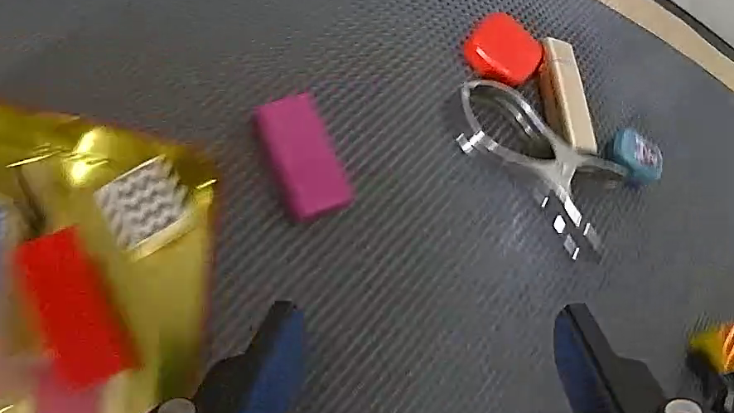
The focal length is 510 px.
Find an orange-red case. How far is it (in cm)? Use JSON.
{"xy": [499, 50], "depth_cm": 29.8}
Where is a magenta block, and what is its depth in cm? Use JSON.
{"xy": [302, 153], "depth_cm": 23.1}
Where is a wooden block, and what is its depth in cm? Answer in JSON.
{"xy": [567, 95], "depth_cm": 30.5}
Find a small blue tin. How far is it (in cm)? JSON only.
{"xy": [636, 157], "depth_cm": 31.3}
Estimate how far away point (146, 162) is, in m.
0.181
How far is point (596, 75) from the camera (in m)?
0.352
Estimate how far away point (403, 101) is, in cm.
27.7
